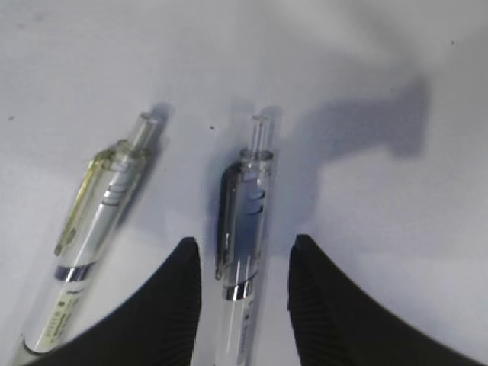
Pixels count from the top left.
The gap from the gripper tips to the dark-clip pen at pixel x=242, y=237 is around 3 millimetres.
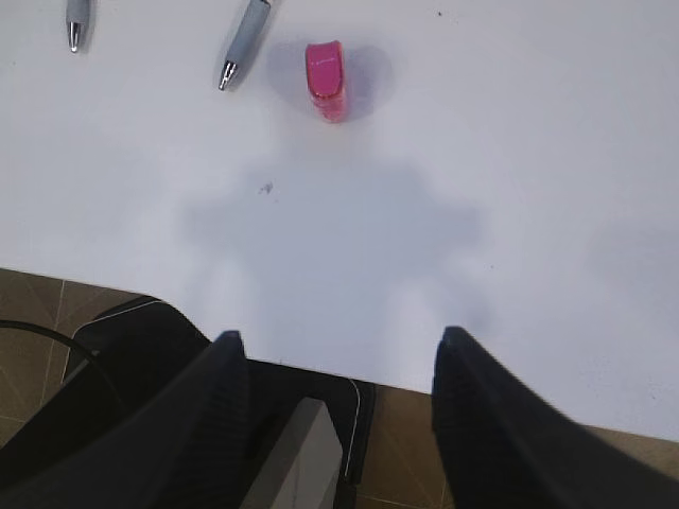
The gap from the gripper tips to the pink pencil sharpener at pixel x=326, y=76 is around 176 millimetres.
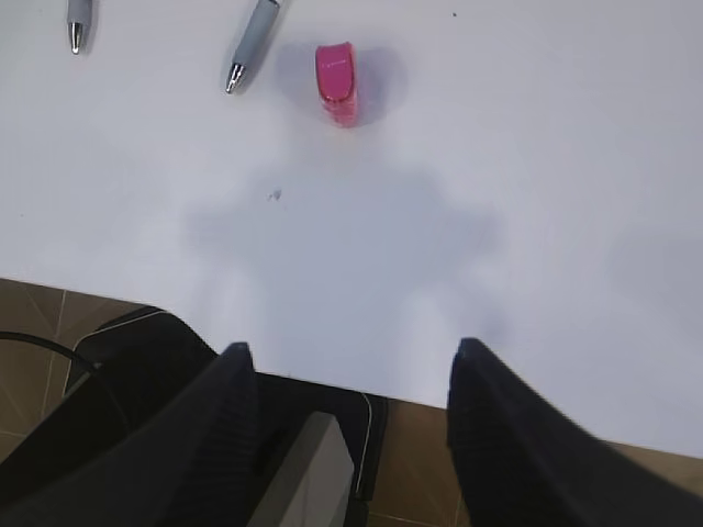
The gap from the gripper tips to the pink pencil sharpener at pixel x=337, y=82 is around 175 millimetres.
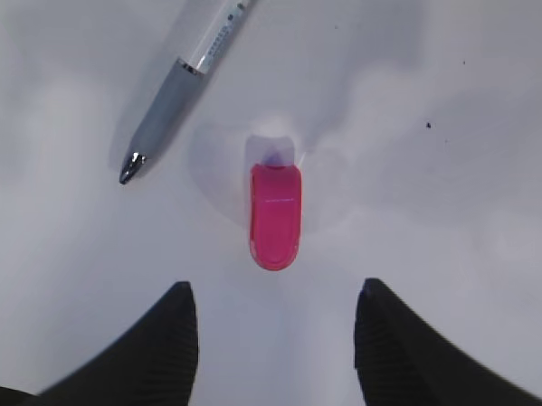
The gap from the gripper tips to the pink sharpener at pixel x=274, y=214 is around 49 millimetres.
